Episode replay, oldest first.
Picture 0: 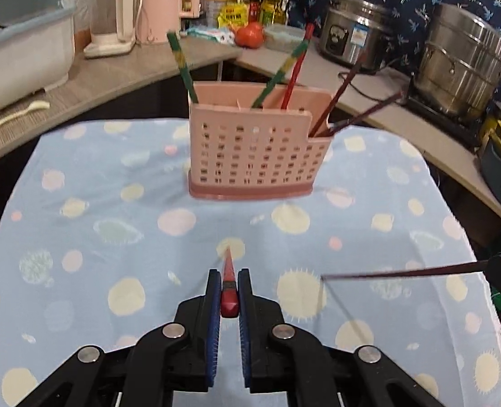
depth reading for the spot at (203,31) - 793 millimetres
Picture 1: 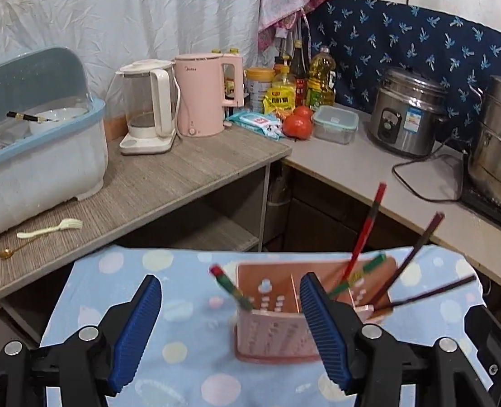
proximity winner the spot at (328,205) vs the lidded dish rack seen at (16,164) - The lidded dish rack seen at (16,164)
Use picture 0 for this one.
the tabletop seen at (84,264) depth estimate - 285 millimetres
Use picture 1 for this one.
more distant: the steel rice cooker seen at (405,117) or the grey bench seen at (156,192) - The steel rice cooker
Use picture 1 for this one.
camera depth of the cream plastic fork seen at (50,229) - 418 millimetres
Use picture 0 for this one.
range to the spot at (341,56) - 819 millimetres
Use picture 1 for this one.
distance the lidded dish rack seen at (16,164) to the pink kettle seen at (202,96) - 498 millimetres
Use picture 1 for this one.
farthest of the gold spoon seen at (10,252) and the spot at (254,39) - The spot at (254,39)
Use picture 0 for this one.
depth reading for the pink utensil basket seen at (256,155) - 340 millimetres
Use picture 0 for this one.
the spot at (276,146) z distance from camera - 334 millimetres
